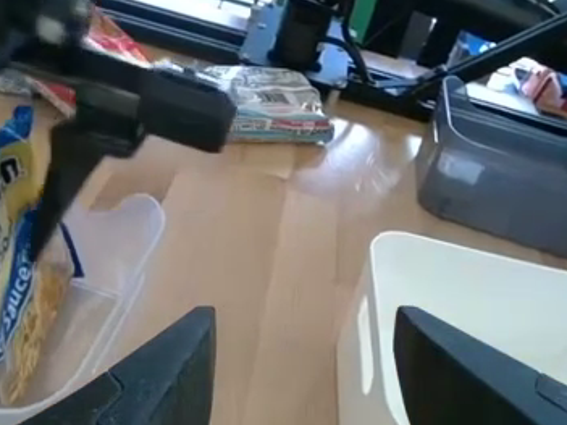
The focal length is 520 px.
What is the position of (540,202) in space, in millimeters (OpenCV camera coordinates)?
(220, -8, 461)

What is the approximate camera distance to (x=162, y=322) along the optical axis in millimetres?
324

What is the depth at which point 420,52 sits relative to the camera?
1044 mm

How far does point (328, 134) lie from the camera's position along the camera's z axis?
0.527m

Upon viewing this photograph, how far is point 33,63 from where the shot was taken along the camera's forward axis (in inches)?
7.22

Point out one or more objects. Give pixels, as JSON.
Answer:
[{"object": "clear bin", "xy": [97, 302]}]

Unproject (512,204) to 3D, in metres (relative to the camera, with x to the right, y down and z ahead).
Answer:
(0.200, -0.007, 0.469)

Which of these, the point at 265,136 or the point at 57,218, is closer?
the point at 57,218

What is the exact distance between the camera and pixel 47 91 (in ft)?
1.404

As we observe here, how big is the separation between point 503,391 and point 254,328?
28.0 cm

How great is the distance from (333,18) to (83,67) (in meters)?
0.444

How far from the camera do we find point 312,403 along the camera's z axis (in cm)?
30.9

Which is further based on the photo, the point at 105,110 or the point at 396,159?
the point at 396,159

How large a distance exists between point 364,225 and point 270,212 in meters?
0.083

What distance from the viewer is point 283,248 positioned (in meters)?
0.407

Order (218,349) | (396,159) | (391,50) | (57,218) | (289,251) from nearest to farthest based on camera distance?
(57,218) → (218,349) → (289,251) → (396,159) → (391,50)

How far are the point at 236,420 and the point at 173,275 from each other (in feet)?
0.366

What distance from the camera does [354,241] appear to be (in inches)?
17.10
